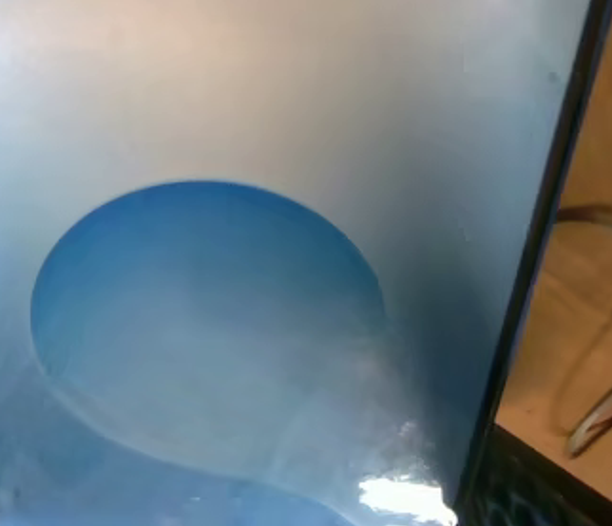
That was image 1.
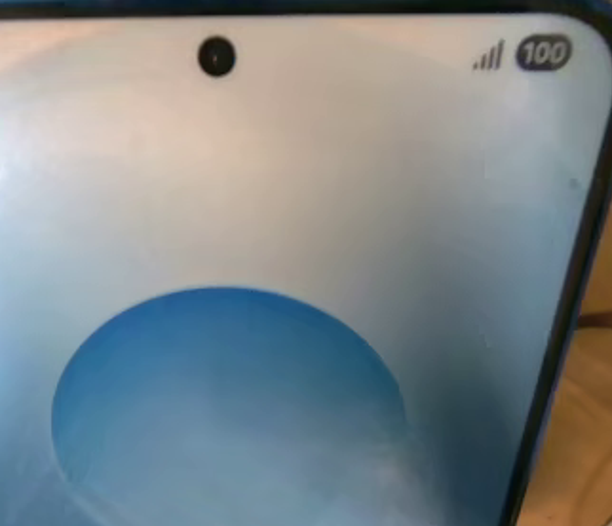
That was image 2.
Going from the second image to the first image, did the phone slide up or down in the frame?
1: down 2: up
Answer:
2: up
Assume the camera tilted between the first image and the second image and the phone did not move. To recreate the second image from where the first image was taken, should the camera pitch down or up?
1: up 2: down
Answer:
1: up
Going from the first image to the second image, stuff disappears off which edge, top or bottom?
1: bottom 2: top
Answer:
1: bottom
